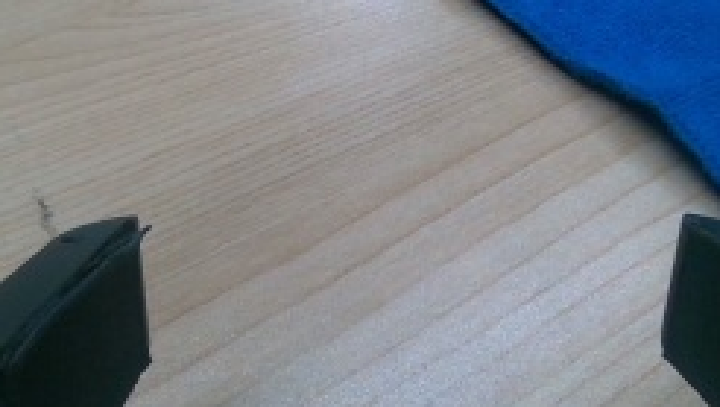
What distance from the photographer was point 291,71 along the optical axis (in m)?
0.179

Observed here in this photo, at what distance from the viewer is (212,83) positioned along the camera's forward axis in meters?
0.176

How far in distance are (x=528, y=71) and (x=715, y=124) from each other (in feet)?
0.161

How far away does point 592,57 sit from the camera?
0.587 ft

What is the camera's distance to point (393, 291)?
0.141 metres

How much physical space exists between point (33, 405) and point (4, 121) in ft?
0.414

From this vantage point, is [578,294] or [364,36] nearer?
[578,294]

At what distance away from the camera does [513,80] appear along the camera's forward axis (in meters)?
0.178

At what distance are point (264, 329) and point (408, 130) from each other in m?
0.065

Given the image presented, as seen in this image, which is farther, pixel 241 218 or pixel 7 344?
pixel 241 218

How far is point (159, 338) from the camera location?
0.435ft

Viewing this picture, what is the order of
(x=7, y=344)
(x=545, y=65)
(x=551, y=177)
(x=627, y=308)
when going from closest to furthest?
(x=7, y=344) → (x=627, y=308) → (x=551, y=177) → (x=545, y=65)

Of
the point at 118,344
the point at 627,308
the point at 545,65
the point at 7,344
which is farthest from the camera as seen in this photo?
the point at 545,65

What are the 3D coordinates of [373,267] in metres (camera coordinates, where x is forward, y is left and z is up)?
(0.144, -0.003, -0.015)

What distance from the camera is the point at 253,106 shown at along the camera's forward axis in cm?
17.1

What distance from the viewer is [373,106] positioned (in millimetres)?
172

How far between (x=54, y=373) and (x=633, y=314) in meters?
0.116

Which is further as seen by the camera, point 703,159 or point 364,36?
point 364,36

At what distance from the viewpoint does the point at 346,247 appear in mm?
146

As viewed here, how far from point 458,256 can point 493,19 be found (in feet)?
0.277

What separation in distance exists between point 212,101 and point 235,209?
0.122 ft

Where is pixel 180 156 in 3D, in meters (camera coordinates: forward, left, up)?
(0.161, 0.046, 0.012)

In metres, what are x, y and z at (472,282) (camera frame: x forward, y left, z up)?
(0.142, -0.025, -0.018)
